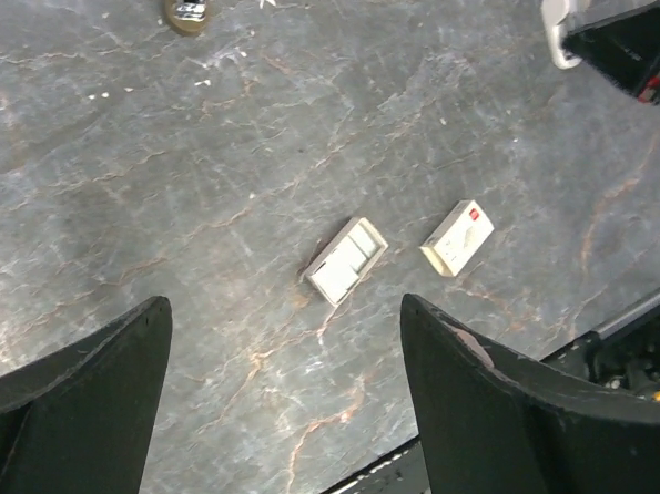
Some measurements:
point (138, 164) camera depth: 26.9 centimetres.
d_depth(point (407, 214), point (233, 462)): 6.2 centimetres.
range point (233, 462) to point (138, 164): 19.5 centimetres.
